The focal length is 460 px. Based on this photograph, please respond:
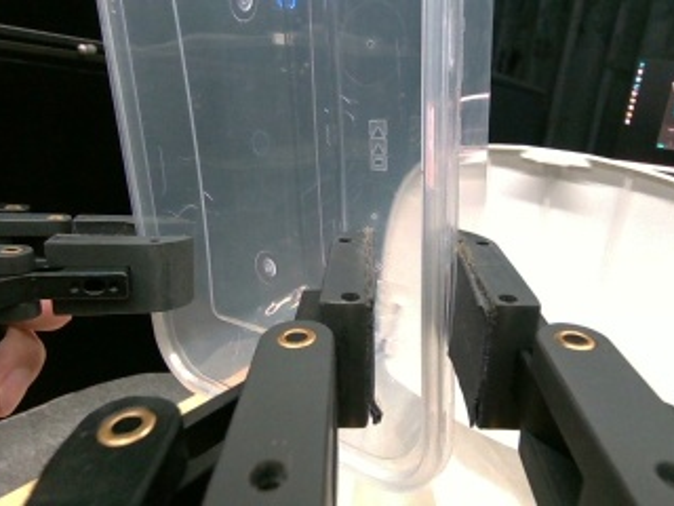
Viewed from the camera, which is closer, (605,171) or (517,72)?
(605,171)

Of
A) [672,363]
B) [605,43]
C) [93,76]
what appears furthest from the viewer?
[605,43]

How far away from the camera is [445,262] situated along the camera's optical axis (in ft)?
0.285

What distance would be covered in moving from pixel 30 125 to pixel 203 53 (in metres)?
0.925

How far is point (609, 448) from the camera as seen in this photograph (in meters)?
0.047

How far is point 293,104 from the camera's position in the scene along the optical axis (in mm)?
163

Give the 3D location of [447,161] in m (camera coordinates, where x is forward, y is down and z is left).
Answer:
(0.082, -0.017, -0.020)

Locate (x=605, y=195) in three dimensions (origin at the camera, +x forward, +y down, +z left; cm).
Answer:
(20.0, -2.7, -12.3)

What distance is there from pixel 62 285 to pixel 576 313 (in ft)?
0.695

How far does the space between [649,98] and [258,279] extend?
1.741 m

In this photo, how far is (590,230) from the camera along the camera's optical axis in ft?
0.675

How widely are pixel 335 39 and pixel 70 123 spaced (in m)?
0.982

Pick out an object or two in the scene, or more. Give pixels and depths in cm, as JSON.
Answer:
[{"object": "container", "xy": [274, 159], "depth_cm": 16.9}]

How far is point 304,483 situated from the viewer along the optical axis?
0.149 feet

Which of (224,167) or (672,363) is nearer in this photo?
(224,167)

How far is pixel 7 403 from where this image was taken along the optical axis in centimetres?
16.5

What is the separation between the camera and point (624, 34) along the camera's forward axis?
166.6cm

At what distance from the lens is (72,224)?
17.8cm
